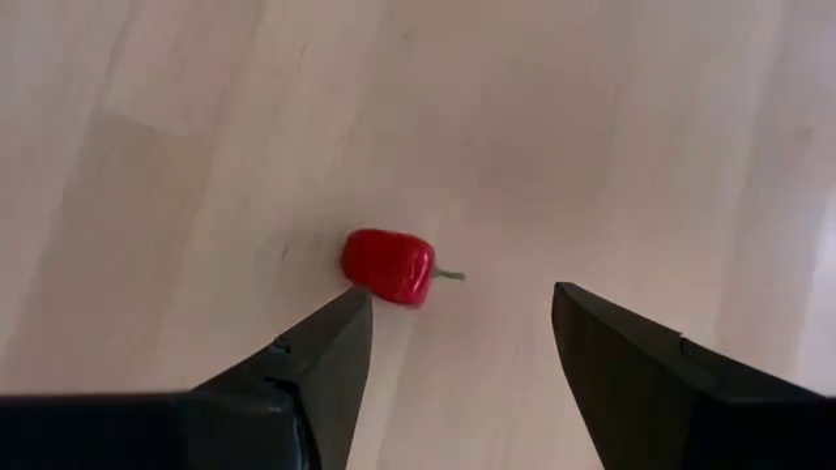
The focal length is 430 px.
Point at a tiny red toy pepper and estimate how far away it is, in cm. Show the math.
Pixel: (389, 265)
Endpoints: (385, 299), (416, 238)
Span in pixels = sqrt((416 - 385)^2 + (299 - 238)^2) = 68 px
Physical span ≈ 2.6 cm
Distance = focal length * physical span / span in pixels = 430 * 2.6 / 68 = 16.4 cm
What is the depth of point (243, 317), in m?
0.171
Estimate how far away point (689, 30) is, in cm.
21.3
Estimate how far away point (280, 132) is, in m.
0.177
